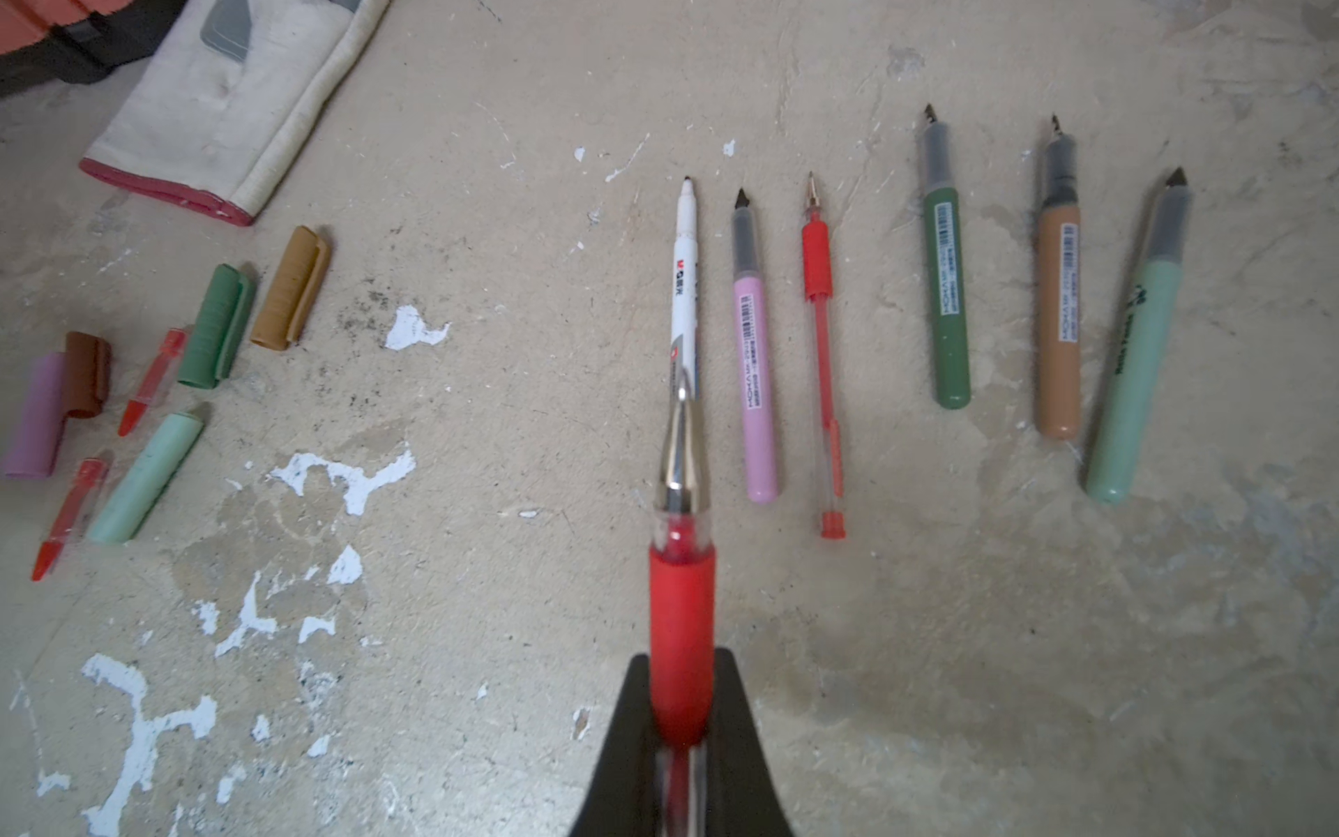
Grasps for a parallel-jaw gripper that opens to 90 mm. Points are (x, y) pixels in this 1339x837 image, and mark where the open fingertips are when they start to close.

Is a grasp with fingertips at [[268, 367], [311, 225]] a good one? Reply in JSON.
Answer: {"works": true}

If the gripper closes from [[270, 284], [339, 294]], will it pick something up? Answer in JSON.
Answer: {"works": true}

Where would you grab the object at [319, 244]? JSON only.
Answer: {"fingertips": [[262, 373], [343, 222]]}

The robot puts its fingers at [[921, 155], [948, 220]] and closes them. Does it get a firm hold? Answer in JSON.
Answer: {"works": false, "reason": "too_narrow"}

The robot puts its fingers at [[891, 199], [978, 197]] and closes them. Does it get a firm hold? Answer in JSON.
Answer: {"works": true}

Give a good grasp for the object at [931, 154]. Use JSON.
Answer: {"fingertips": [[893, 248], [985, 247]]}

